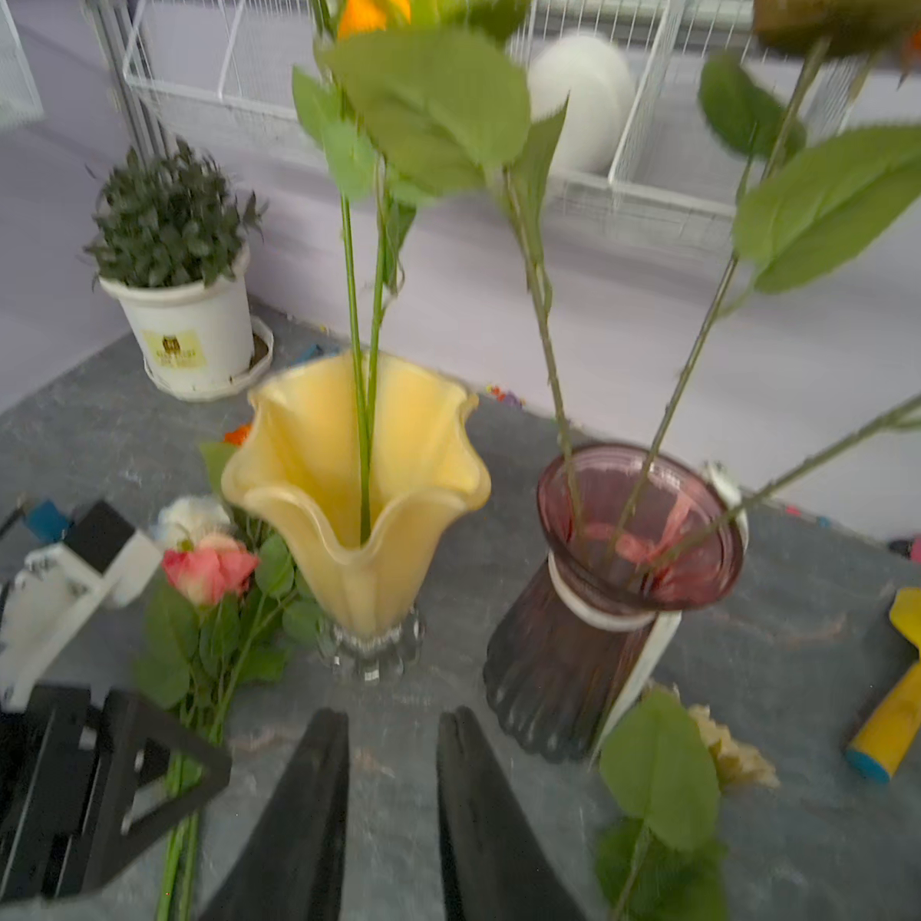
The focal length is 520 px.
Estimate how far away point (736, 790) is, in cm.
37.4
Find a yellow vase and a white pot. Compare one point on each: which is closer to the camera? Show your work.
Yellow vase: at (305, 452), depth: about 32.3 cm
White pot: at (193, 321), depth: about 57.2 cm
Compare the depths: 32.3 < 57.2
Closer to the camera: yellow vase
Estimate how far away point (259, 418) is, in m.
0.28
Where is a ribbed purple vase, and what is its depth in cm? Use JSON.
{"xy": [561, 663], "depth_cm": 31.3}
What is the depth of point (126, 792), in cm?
20.3
